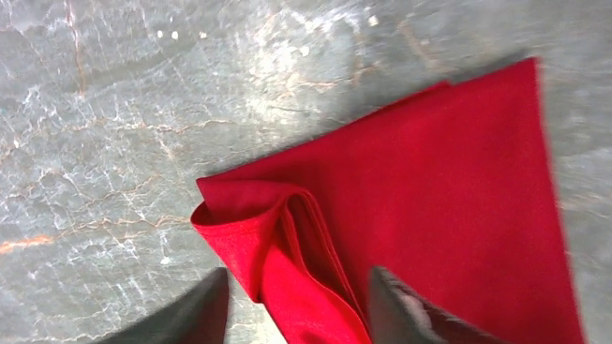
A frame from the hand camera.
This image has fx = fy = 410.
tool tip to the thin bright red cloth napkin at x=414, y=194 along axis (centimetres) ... 5.7
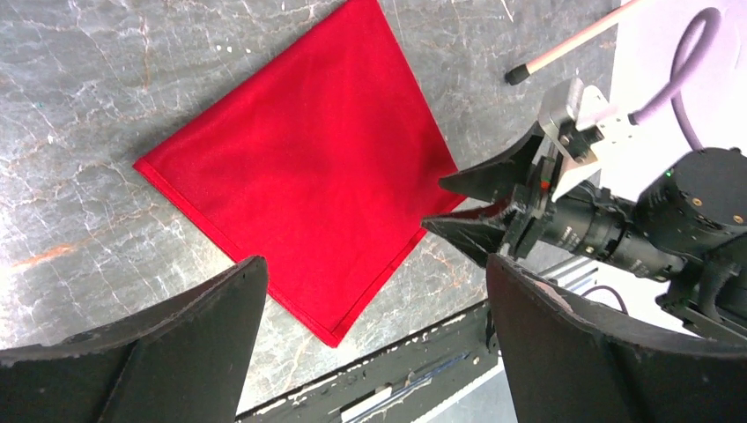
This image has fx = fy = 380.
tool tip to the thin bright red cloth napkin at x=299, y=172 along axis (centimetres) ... 14.6
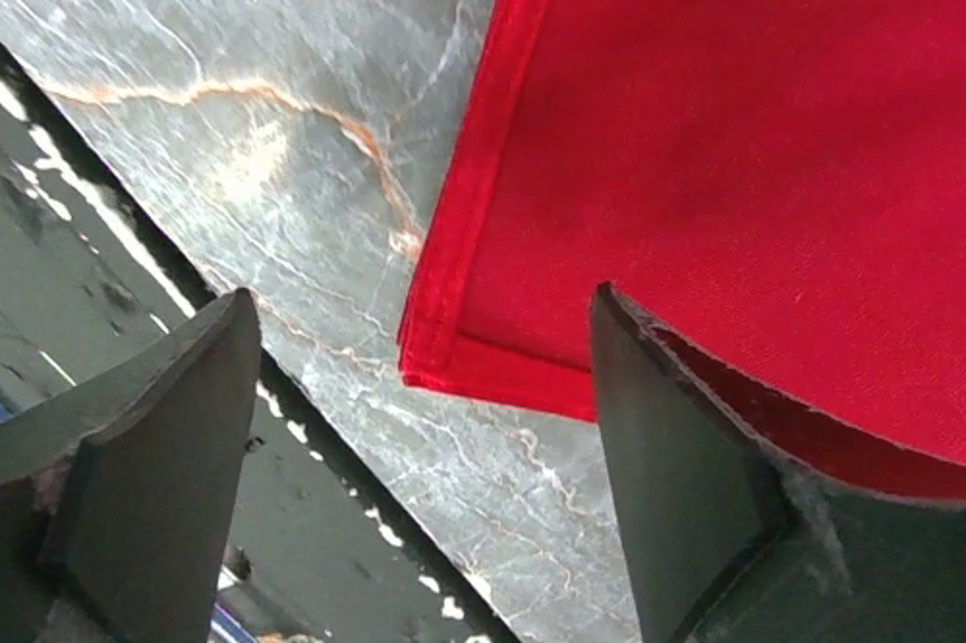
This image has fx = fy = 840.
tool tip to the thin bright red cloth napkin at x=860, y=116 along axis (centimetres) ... 3.0
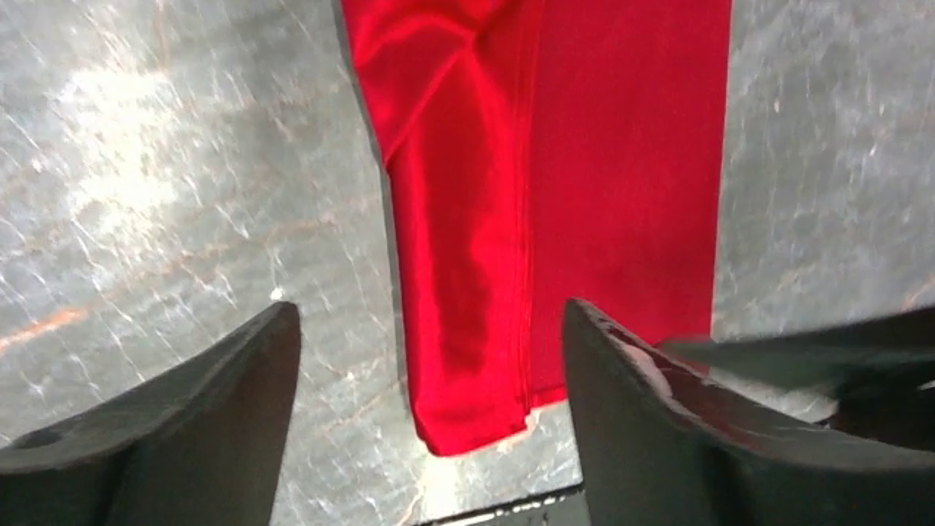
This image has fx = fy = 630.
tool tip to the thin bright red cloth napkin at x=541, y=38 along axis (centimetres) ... 15.7
